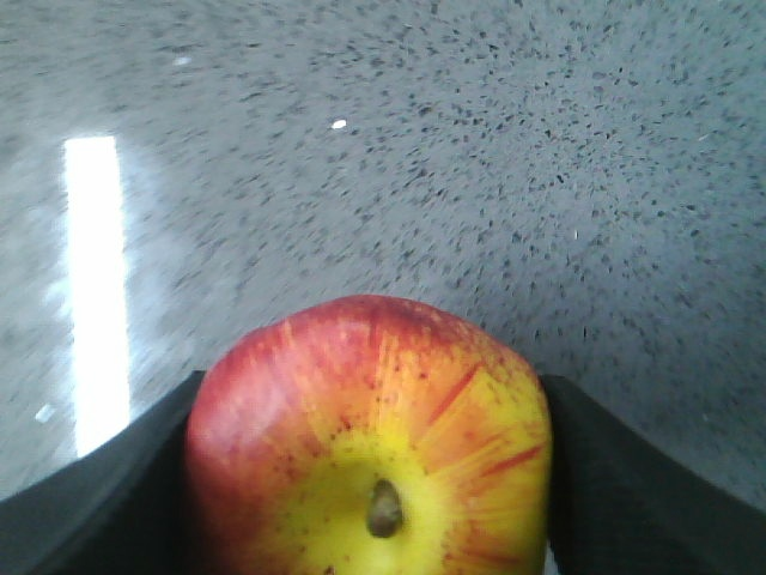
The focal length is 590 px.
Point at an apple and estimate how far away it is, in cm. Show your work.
Pixel: (368, 436)
Edge pixels: (187, 434), (551, 434)
Size in pixels = 551 - 187 = 364 px
True size ≈ 5.9 cm
Depth = focal length × true size / size in pixels = 590 × 5.9 / 364 = 9.6 cm
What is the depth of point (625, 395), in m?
0.220
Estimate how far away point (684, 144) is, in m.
0.224
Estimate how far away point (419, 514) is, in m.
0.094
